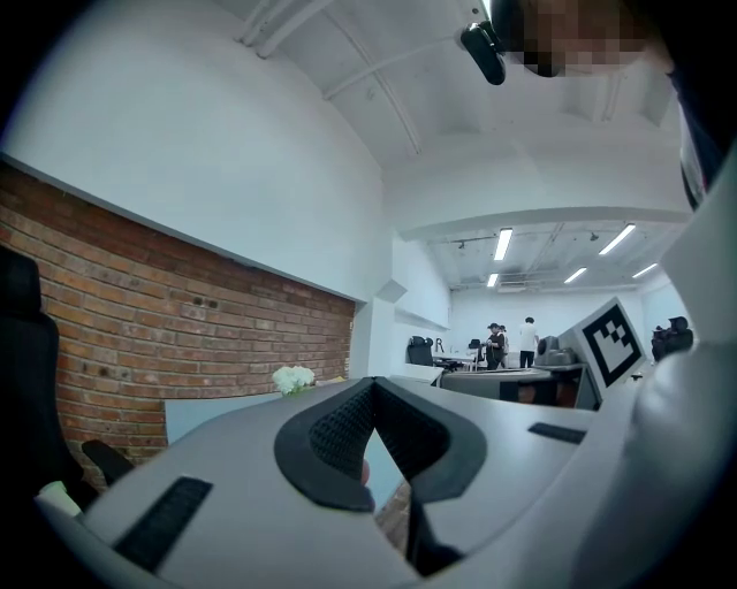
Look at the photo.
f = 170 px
Q1. What's the distance to the spot at pixel (511, 231) from the camera position?
A1. About 7.8 ft.

Q2. How far away from the viewer does the spot at pixel (369, 284) sit?
A2. About 5.0 ft.

Q3. Quick one: depth of the spot at pixel (460, 298)?
A3. About 18.6 ft.

Q4. Could you estimate how far the spot at pixel (514, 322) is from the camera?
A4. About 15.3 ft.

Q5. Work out how far the spot at pixel (255, 204) is from the camera's viewpoint.
A5. About 2.3 ft.

